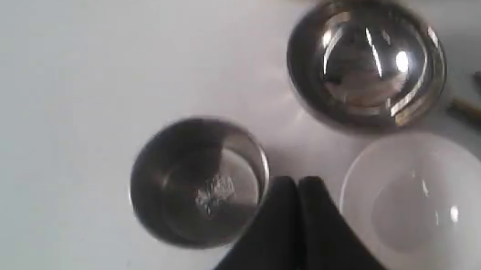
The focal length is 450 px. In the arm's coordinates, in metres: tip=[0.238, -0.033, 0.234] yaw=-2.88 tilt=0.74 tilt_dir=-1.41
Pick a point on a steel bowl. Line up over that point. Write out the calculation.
Steel bowl: pixel (368, 60)
Spot straight below the gripper: (263, 248)
Error right in the picture: about 0.078 m
Error up in the picture: about 0.138 m
Picture right, in the arm's axes = (cos(yaw), sin(yaw)) = (cos(-2.88), sin(-2.88)) = (-0.966, -0.259)
Picture up, in the arm's axes = (-sin(yaw), cos(yaw)) = (0.259, -0.966)
Move = error right * picture right + error up * picture up = 0.078 * (-0.966, -0.259) + 0.138 * (0.259, -0.966) = (-0.040, -0.154) m
Target = tip + move = (0.238, -0.033) + (-0.040, -0.154) = (0.198, -0.187) m
Distance to move = sqrt((-0.040)^2 + (-0.154)^2) = 0.159 m
Already lined up (within 0.02 m)? 0.159 >= 0.02, so no
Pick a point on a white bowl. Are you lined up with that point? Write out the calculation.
White bowl: pixel (423, 203)
Spot straight below the gripper: (263, 248)
Error right in the picture: about 0.126 m
Error up in the picture: about 0.034 m
Picture right, in the arm's axes = (cos(yaw), sin(yaw)) = (cos(-2.88), sin(-2.88)) = (-0.966, -0.259)
Picture up, in the arm's axes = (-sin(yaw), cos(yaw)) = (0.259, -0.966)
Move = error right * picture right + error up * picture up = 0.126 * (-0.966, -0.259) + 0.034 * (0.259, -0.966) = (-0.113, -0.065) m
Target = tip + move = (0.238, -0.033) + (-0.113, -0.065) = (0.125, -0.098) m
Distance to move = sqrt((-0.113)^2 + (-0.065)^2) = 0.130 m
Lined up (within 0.02 m)? 0.130 >= 0.02, so no
